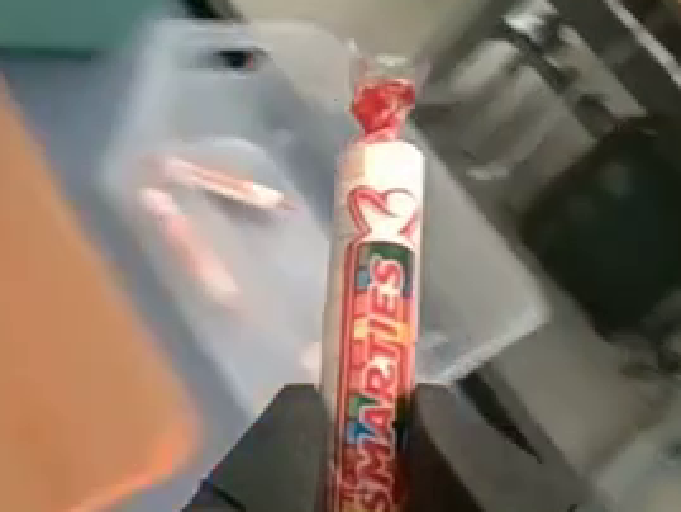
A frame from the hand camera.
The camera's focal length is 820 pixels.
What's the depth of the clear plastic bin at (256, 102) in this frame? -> approximately 46.1 centimeters
